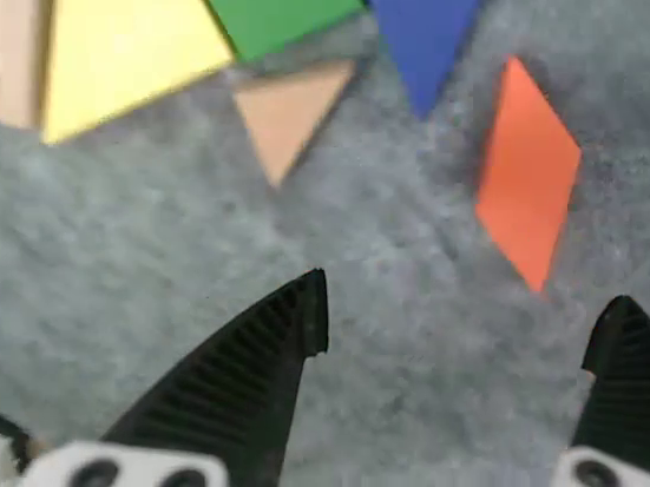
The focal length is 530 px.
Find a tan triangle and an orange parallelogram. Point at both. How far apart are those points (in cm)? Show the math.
Tan triangle: at (287, 116), depth ≈ 15.6 cm
Orange parallelogram: at (529, 171), depth ≈ 15.8 cm
Offset in the image plane ≈ 7.3 cm
Depth offset = 15.8 - 15.6 = 0.2 cm
Distance = √(offset in the image plane² + depth offset²) = √(7.3² + 0.2²) = 7.3 cm
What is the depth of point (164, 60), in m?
0.15
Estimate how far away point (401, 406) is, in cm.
22.2
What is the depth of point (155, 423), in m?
0.08
